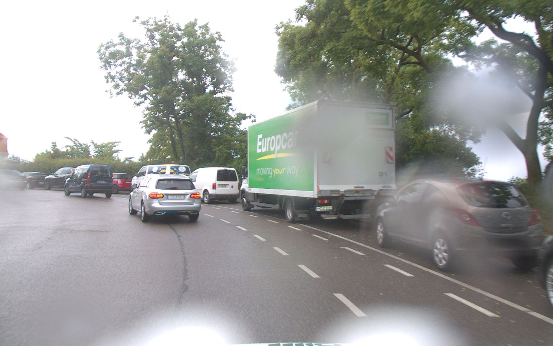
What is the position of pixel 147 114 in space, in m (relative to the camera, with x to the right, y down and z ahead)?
(-11.04, -4.42, 38.35)

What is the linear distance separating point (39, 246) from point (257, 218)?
7141mm

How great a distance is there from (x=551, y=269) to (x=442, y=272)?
88.1 inches

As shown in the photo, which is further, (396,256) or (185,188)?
(185,188)

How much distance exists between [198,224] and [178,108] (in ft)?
71.4

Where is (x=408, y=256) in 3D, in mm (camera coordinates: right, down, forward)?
(2455, 1589, 8956)

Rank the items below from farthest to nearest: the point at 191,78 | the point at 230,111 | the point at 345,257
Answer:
the point at 191,78
the point at 230,111
the point at 345,257

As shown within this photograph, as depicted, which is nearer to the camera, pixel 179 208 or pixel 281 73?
pixel 179 208

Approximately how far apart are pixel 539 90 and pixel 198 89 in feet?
77.1

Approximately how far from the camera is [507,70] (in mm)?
17100

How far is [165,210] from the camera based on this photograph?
44.5ft

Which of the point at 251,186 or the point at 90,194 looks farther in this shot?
the point at 90,194

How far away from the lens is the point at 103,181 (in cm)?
2617

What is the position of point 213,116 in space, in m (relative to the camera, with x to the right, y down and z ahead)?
(-4.71, -3.58, 32.48)

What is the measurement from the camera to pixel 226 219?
15.6m

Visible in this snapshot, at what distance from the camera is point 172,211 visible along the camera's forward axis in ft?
44.6

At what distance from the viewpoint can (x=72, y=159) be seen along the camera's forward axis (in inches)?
1839

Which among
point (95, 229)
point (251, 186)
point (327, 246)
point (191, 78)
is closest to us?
point (327, 246)

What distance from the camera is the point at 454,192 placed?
305 inches

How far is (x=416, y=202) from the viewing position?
8719mm

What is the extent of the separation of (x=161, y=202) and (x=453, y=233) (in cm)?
880

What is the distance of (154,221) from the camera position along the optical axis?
13642mm

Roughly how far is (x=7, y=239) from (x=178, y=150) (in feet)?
98.5
